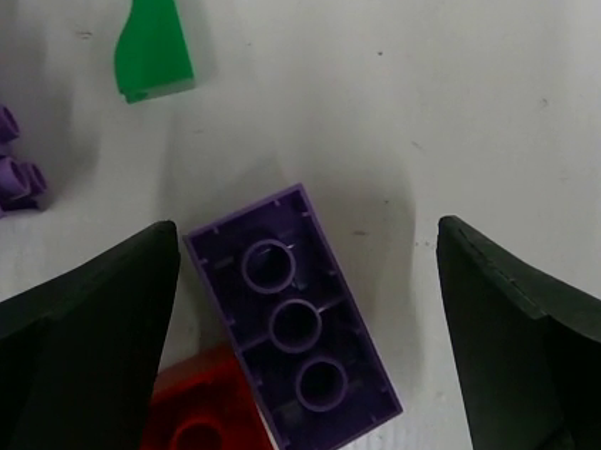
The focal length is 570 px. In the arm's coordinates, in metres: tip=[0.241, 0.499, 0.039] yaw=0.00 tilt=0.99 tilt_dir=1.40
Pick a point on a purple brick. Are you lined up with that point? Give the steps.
Purple brick: pixel (292, 326)
Where the gripper would land, going straight down: (307, 232)
Offset right in the image ≈ -0.005 m
Offset up in the image ≈ -0.023 m
Image right, in the arm's axes = (cos(yaw), sin(yaw)) = (cos(0.00), sin(0.00)) = (1.000, 0.000)
Image up, in the arm's axes = (-sin(yaw), cos(yaw)) = (0.000, 1.000)
Move = offset right × image right + offset up × image up = -0.005 × (1.000, 0.000) + (-0.023) × (0.000, 1.000) = (-0.005, -0.023) m
Goal = tip + move = (0.241, 0.499) + (-0.005, -0.023) = (0.236, 0.476) m
Length of the move = √((-0.005)² + (-0.023)²) = 0.024 m
Lined up (within 0.02 m)? 0.024 ≥ 0.02, so no
